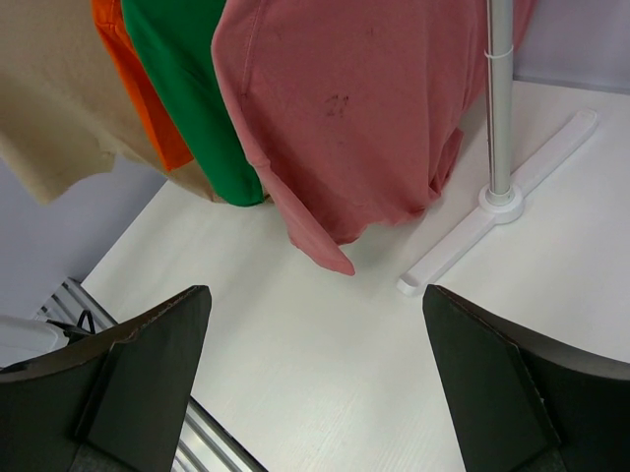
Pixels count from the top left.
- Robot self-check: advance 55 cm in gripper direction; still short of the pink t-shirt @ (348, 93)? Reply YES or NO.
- NO
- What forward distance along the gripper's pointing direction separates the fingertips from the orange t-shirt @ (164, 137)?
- approx. 31.9 cm
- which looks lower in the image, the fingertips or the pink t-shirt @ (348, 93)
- the fingertips
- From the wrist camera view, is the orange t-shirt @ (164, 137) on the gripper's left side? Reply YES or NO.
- YES
